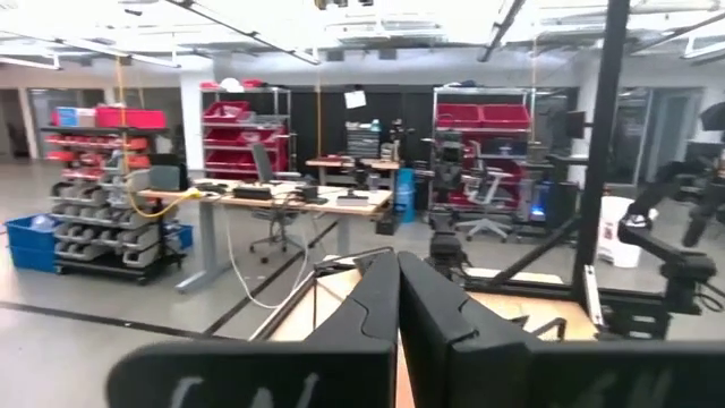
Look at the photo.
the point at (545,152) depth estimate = 4.33 meters.
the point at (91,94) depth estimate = 5.08 meters.
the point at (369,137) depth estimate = 5.04 meters.
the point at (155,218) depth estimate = 3.04 meters.
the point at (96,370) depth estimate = 1.96 meters.
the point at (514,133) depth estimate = 4.48 meters.
